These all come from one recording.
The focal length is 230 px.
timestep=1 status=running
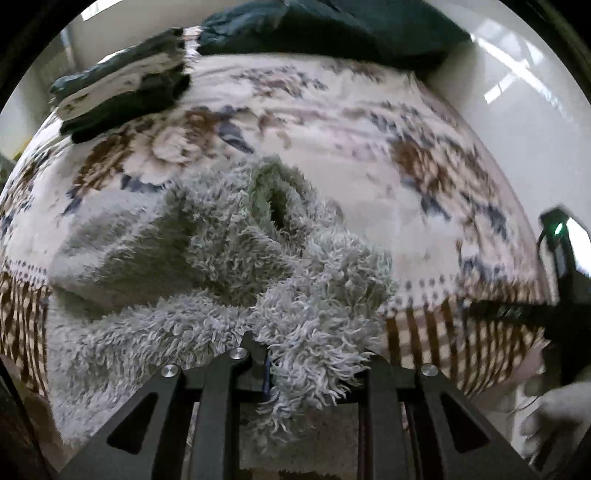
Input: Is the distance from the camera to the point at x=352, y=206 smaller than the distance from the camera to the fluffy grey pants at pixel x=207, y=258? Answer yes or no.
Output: no
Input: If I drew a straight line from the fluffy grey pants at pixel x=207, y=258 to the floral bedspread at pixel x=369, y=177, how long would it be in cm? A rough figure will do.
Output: 25
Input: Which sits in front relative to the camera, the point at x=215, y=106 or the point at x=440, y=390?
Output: point at x=440, y=390
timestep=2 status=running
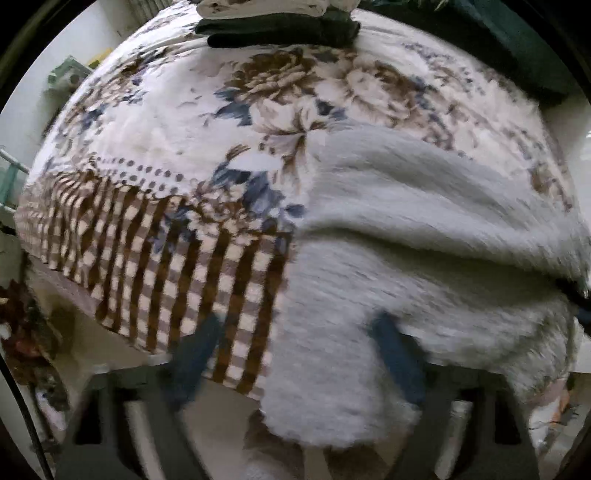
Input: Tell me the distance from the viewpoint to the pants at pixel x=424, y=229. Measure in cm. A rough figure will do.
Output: 11
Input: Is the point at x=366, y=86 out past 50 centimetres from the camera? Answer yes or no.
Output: no
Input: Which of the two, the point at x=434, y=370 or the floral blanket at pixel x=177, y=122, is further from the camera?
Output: floral blanket at pixel x=177, y=122
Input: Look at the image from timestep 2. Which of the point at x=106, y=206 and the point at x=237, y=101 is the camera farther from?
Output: point at x=237, y=101
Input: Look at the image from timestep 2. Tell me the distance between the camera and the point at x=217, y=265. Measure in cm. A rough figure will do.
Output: 21
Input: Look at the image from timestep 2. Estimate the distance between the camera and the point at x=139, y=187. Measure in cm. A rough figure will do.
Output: 22
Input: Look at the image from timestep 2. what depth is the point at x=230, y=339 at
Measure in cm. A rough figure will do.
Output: 19
